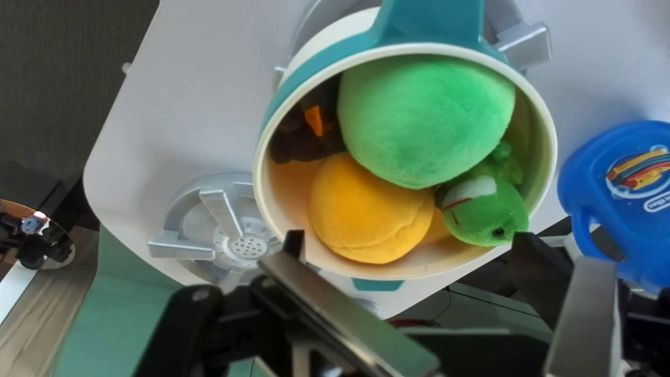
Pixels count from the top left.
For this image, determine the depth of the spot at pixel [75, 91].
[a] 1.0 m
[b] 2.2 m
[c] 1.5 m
[c]
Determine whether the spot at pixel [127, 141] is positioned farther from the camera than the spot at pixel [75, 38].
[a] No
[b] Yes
[a]
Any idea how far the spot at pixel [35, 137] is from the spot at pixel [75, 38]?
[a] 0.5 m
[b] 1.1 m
[a]
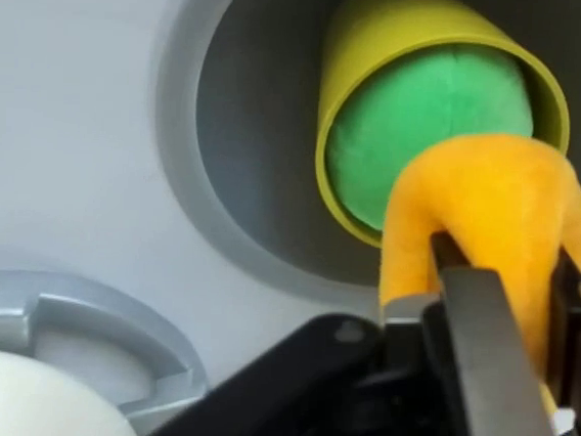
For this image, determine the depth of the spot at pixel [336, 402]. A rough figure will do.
0.1 m
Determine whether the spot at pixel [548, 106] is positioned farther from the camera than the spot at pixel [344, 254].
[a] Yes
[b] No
[b]
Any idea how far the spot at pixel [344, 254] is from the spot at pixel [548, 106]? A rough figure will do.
0.1 m
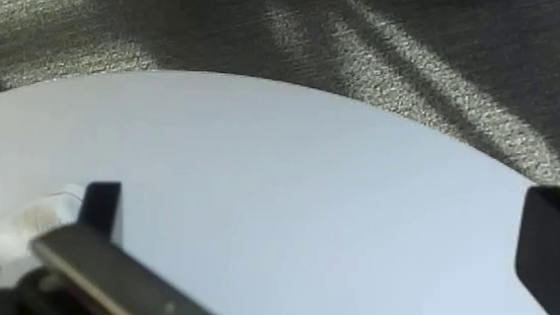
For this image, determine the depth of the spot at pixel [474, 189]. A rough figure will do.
0.5 m
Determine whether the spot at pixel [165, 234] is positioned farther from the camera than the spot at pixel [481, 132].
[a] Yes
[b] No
[b]
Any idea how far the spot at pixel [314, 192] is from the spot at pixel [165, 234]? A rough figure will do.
0.1 m
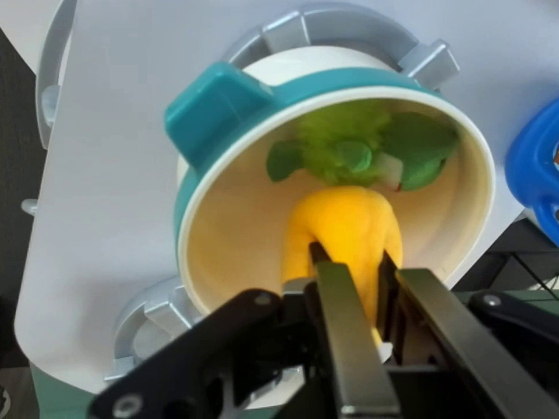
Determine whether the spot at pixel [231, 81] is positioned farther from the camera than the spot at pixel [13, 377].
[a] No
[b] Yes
[a]
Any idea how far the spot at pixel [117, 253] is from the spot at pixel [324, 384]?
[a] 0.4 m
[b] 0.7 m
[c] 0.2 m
[c]
